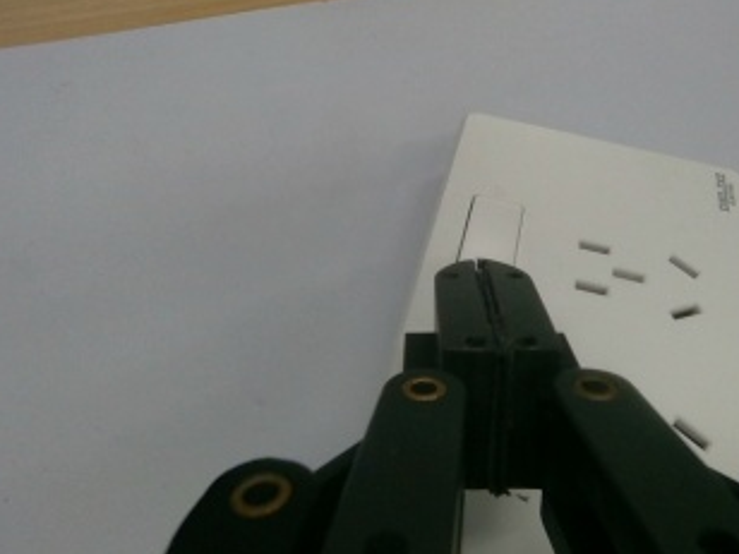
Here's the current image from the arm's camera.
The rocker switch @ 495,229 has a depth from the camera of 5 inches.
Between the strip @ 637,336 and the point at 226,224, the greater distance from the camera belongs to the point at 226,224.
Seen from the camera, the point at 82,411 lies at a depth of 5 inches.
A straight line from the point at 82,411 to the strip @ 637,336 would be 5 inches long.
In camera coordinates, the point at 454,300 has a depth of 4 inches.
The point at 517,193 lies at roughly 5 inches from the camera.
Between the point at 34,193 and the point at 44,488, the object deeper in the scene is the point at 34,193.
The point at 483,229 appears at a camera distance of 5 inches.
